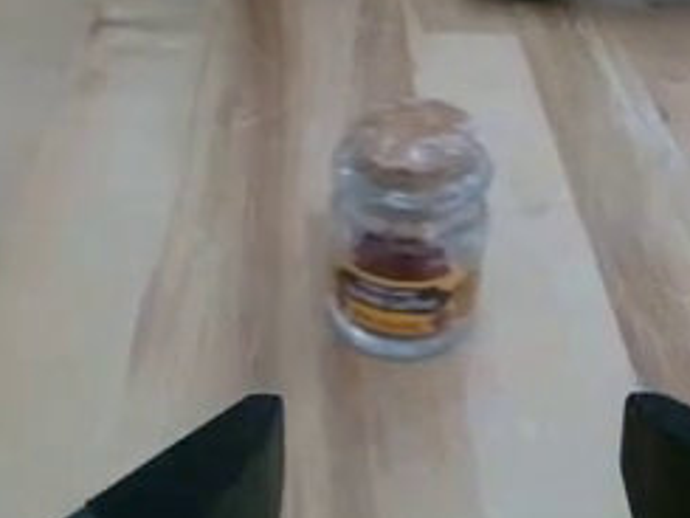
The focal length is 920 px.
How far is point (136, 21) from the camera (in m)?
0.388
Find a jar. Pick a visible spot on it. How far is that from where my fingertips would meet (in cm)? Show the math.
Where the fingertips would meet: at (468, 443), depth: about 11.0 cm
Jar: at (412, 161), depth: about 21.5 cm
Ahead = object depth - fingertip depth = 21.5 - 11.0 = 10.5 cm
Right of the fingertips: about -0.3 cm
Down from the fingertips: about -4.8 cm
Total distance = sqrt(ahead^2 + right^2 + down^2) = sqrt(10.5^2 + (-0.3)^2 + (-4.8)^2) = 11.5 cm
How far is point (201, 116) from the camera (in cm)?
33.5
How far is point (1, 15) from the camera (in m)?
0.389
